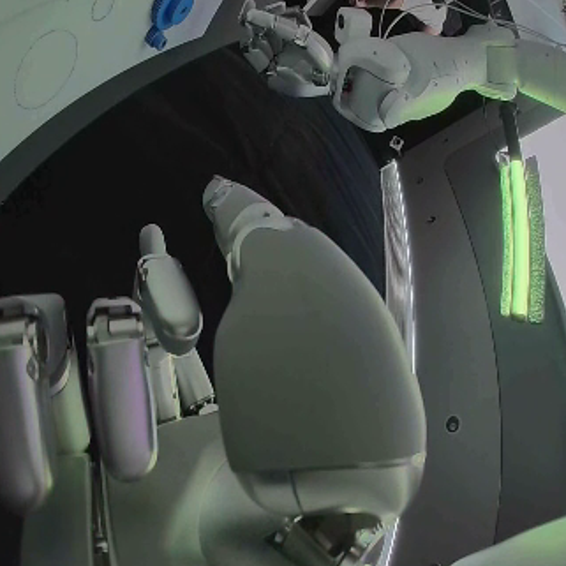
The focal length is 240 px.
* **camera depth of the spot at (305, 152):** 132.2 cm
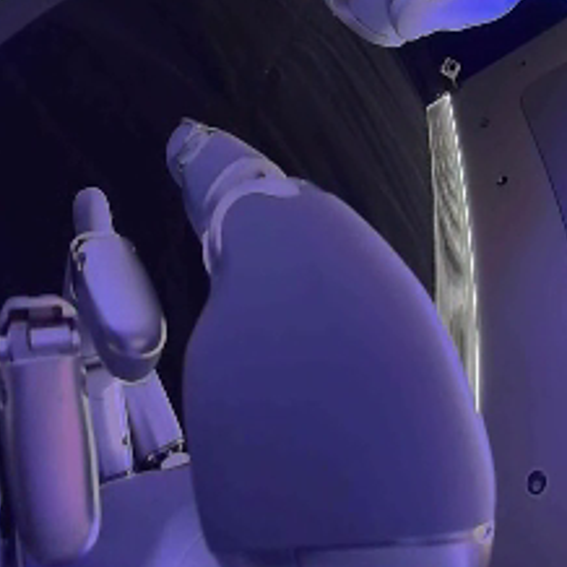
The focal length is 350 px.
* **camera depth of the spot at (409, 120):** 235.6 cm
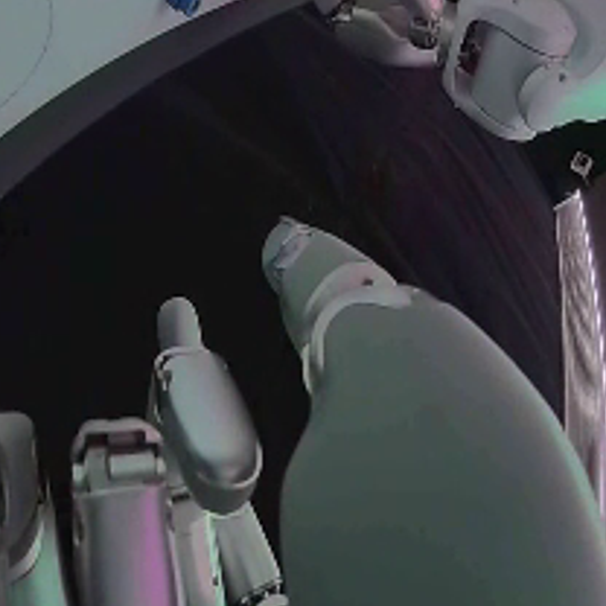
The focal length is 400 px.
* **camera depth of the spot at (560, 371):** 175.5 cm
